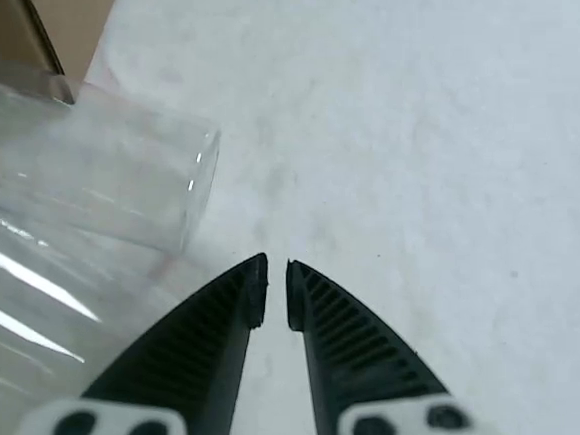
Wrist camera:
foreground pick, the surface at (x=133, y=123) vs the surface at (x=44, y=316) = surface at (x=44, y=316)
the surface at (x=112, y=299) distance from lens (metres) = 0.149
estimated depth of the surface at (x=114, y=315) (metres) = 0.147
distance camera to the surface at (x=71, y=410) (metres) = 0.075
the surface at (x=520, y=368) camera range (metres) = 0.167
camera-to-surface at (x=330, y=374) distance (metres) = 0.088
